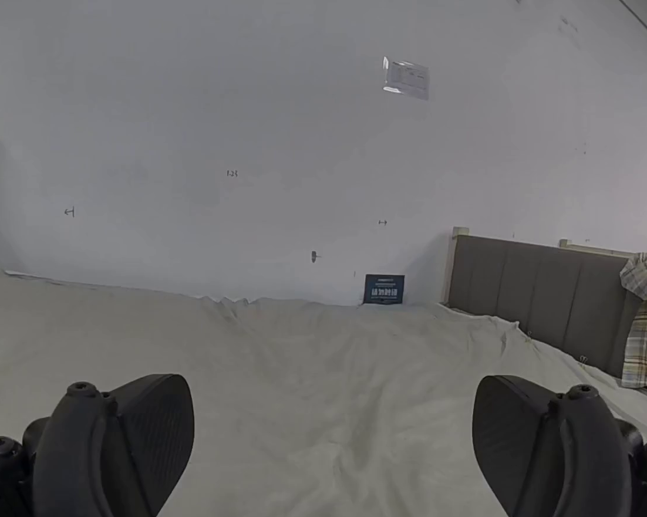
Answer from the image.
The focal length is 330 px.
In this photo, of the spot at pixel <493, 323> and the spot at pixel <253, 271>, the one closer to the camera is the spot at pixel <493, 323>.
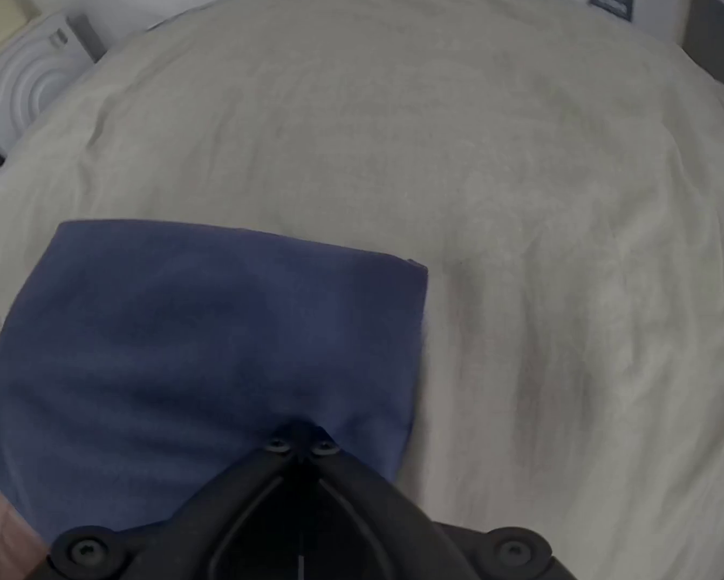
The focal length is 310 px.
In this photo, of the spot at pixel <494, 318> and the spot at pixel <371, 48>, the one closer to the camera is the spot at pixel <494, 318>.
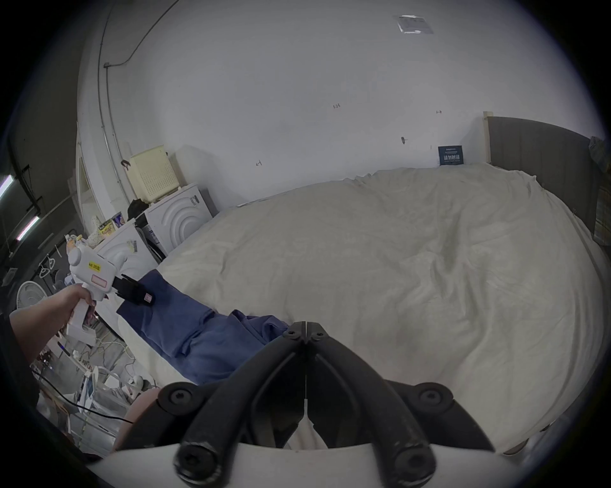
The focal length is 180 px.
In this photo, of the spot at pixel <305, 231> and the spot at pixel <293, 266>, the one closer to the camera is the spot at pixel <293, 266>.
